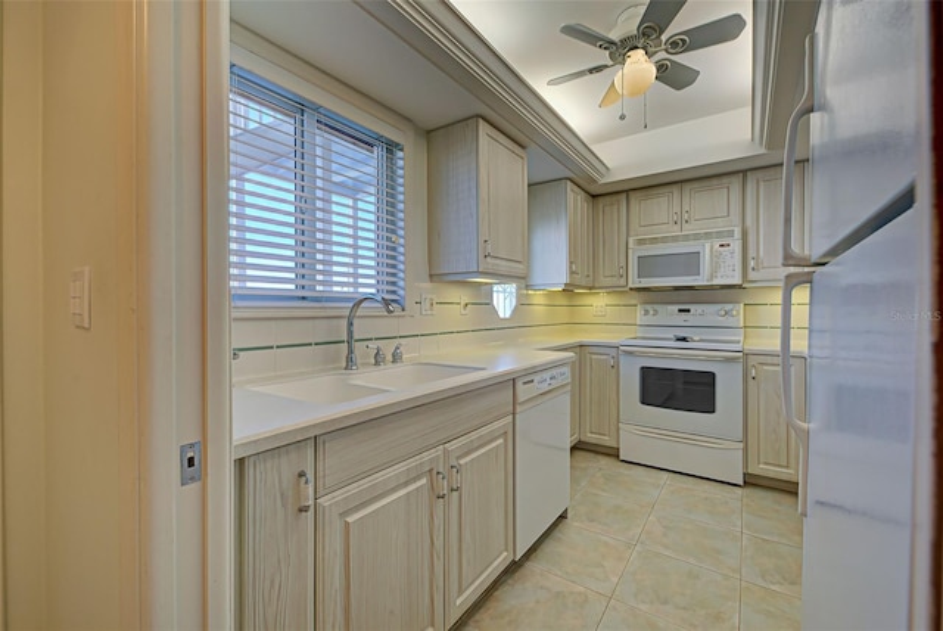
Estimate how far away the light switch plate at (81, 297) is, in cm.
70.4
